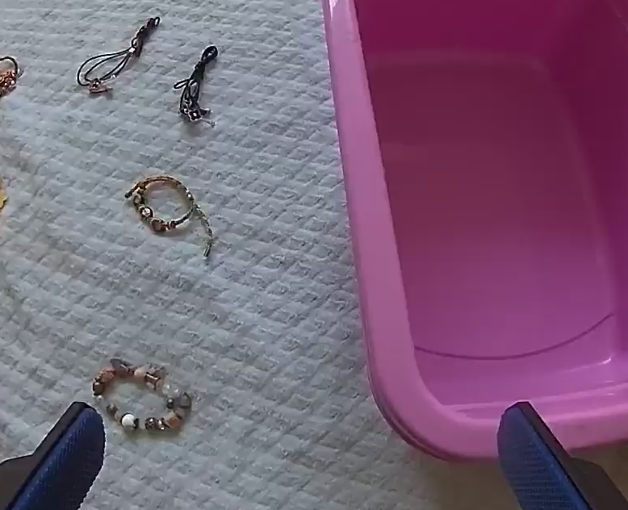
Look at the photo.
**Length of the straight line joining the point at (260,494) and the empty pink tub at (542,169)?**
13.9in.

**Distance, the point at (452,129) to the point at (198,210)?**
8.9in.

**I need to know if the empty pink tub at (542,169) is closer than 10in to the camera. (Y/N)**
N.

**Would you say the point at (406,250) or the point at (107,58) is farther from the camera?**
The point at (107,58).

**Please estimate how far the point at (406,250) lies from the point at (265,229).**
4.3in.

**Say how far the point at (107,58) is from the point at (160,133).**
4.7in.

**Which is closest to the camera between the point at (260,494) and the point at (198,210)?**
The point at (260,494).

